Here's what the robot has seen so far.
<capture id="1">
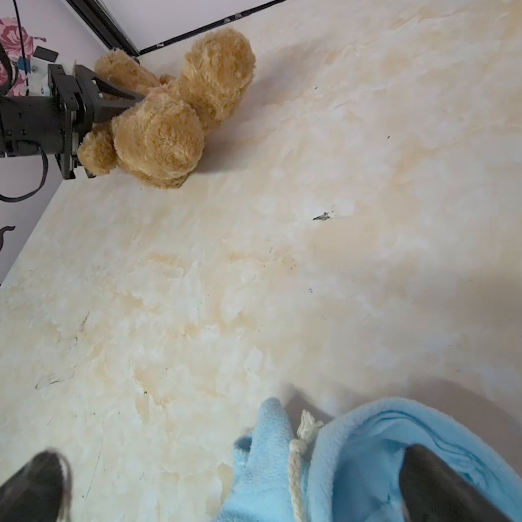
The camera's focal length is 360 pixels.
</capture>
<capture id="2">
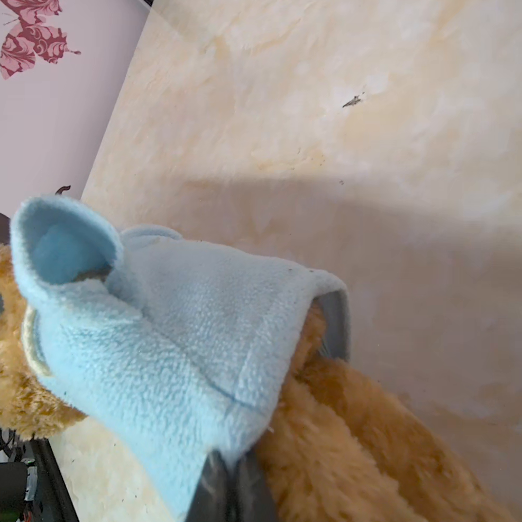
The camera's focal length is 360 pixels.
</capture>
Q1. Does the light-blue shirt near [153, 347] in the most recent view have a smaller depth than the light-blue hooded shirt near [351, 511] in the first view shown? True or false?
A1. True.

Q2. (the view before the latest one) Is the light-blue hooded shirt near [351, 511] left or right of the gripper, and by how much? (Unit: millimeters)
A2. Right: 65 mm.

